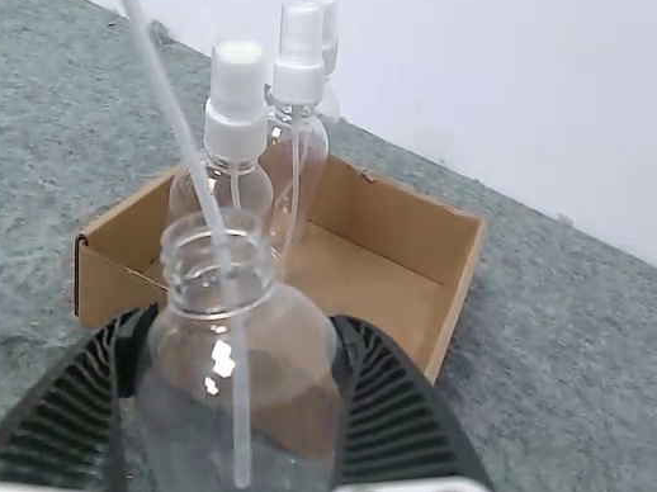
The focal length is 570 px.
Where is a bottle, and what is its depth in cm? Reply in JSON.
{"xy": [297, 363], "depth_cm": 11.1}
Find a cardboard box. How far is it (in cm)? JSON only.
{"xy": [387, 256], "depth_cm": 33.4}
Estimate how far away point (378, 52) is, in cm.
46.4
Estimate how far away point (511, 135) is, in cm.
43.0
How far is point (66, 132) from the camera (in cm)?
38.7
